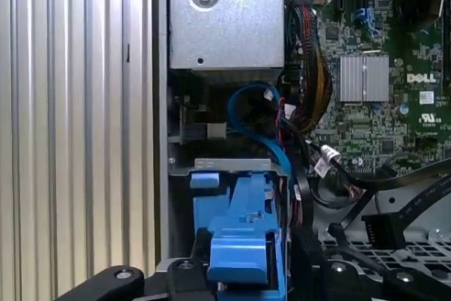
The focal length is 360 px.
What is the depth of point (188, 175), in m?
0.210
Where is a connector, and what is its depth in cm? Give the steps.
Location: (384, 227)
Edges: (382, 214), (386, 249)
Span in the image = √((386 − 382)² + (249 − 214)²) = 35 px
Actual span ≈ 1.4 cm
Depth = focal length × actual span ÷ span in the image = 360 × 1.4 ÷ 35 = 14.4 cm
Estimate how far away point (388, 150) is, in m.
0.335
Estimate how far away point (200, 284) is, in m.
0.096
